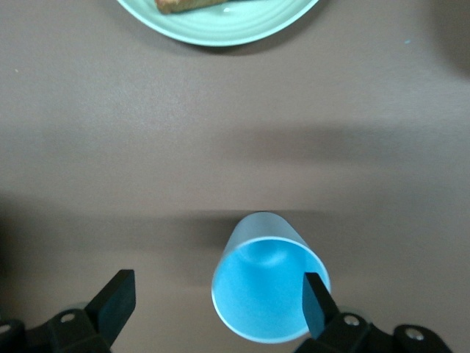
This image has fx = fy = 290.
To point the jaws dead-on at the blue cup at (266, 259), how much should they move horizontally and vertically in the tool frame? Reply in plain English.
You'd move 3.8 cm to the right and 2.2 cm down.

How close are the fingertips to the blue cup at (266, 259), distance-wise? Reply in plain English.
Approximately 11.2 cm.

